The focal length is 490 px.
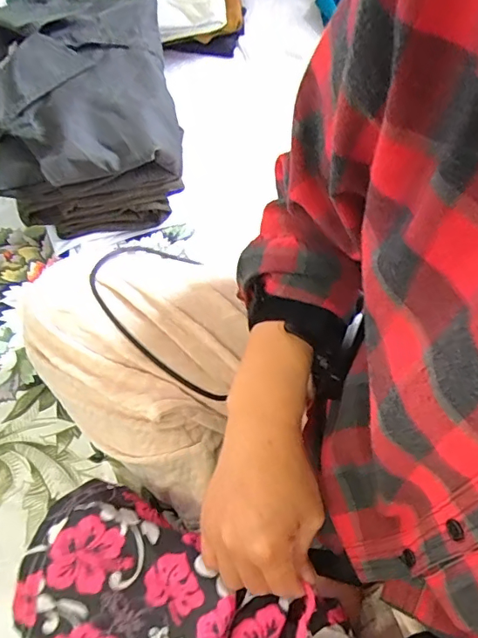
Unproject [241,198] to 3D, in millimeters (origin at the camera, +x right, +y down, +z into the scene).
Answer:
(4, -208, 877)

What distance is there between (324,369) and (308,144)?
161mm

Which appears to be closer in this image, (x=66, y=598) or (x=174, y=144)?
(x=66, y=598)

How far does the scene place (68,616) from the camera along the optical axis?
0.354 metres

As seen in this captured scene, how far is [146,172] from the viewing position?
535 millimetres

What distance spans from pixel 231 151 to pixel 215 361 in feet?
1.629

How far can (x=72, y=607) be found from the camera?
0.352 meters

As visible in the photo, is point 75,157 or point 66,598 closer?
point 66,598

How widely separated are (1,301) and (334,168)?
455 millimetres

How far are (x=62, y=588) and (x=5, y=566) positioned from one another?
0.157 m

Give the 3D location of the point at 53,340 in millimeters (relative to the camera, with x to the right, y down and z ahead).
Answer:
(-155, 19, 415)

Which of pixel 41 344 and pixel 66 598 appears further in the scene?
pixel 41 344

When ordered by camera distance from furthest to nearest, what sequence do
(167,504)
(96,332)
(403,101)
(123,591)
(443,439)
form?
(167,504) → (96,332) → (123,591) → (443,439) → (403,101)

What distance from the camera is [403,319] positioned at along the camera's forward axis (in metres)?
0.230

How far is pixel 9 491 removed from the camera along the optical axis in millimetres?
486

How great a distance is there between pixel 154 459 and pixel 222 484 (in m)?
0.117

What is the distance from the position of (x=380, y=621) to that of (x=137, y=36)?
628mm

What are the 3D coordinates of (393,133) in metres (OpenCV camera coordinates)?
(0.061, -0.073, 0.199)

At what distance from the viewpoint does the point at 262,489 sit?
311 millimetres

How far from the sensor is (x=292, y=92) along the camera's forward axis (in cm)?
81.6

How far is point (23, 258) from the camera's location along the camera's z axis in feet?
1.967

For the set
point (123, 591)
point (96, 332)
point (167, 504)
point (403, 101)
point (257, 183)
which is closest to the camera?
point (403, 101)

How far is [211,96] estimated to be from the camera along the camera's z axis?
0.739m
